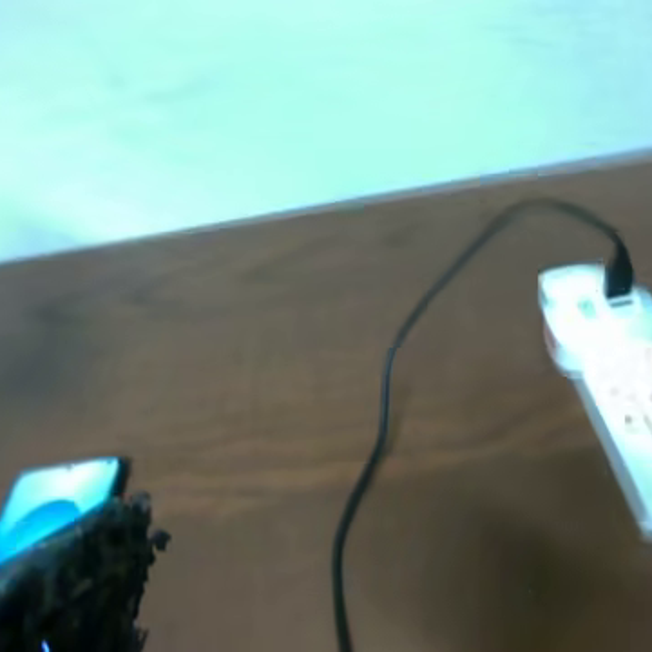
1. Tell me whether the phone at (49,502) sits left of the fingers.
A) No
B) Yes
B) Yes
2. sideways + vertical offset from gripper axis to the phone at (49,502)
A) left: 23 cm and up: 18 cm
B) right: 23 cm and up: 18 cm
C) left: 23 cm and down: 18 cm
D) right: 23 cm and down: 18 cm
C) left: 23 cm and down: 18 cm
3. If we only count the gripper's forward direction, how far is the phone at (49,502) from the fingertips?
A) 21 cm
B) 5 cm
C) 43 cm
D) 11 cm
A) 21 cm
